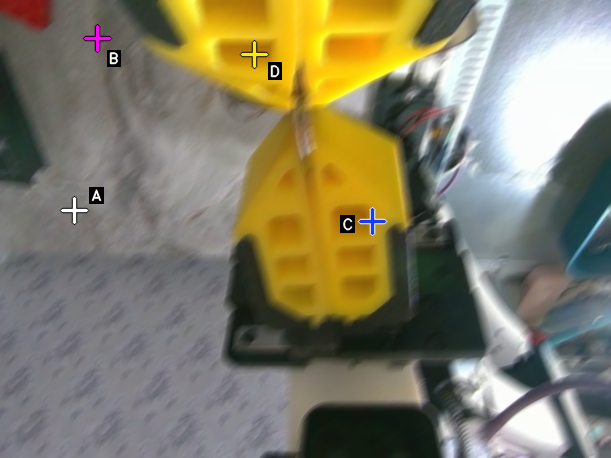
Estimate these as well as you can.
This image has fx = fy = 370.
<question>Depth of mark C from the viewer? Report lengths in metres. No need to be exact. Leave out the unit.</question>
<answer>0.10</answer>
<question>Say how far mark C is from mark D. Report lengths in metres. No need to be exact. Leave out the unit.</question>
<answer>0.05</answer>
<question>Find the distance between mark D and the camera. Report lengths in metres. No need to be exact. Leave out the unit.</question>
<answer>0.07</answer>
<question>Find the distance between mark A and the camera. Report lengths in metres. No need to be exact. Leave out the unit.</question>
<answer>0.62</answer>
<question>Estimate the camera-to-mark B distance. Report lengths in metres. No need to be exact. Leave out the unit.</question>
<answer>0.42</answer>
